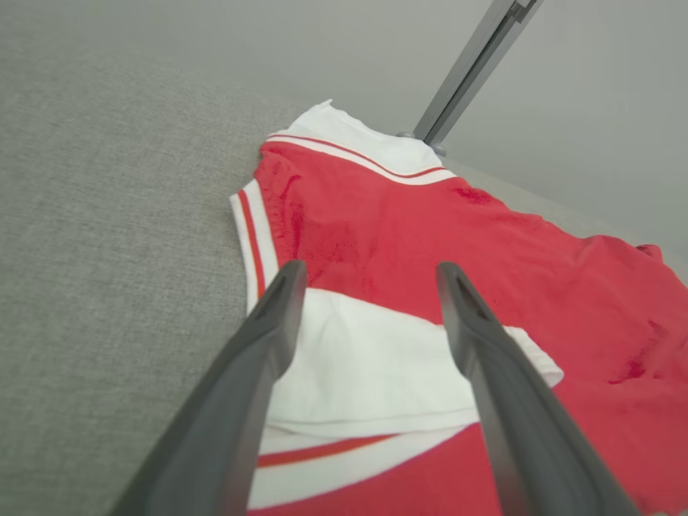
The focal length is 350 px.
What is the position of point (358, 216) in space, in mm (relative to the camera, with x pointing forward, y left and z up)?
(200, -9, 24)

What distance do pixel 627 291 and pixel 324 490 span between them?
286 mm

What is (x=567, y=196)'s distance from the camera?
71.9cm

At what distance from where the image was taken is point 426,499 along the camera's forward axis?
0.126 m

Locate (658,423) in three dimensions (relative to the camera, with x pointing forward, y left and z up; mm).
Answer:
(186, -185, -99)

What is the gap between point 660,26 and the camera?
0.461 m

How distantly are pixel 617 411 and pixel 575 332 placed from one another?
53mm

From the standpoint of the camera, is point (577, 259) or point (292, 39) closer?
point (577, 259)

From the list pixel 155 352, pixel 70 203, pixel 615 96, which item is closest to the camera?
pixel 155 352

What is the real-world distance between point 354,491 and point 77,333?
0.112 meters

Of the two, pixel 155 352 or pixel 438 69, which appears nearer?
pixel 155 352

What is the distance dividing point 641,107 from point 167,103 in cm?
74.2

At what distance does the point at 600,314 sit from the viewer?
240mm

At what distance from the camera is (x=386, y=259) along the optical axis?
20.1 cm

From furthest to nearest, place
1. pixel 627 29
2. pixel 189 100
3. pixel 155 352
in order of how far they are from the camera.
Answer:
pixel 627 29 → pixel 189 100 → pixel 155 352

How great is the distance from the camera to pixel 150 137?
20.6cm

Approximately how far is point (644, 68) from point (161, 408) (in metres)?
0.769

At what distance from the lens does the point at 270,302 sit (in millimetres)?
91

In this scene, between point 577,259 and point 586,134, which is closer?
point 577,259

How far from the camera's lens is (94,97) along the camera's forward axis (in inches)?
8.34

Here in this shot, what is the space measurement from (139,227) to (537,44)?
60.6cm

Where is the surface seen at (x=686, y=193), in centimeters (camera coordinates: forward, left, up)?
(68.6, -76.3, 14.4)

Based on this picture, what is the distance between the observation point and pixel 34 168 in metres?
0.166
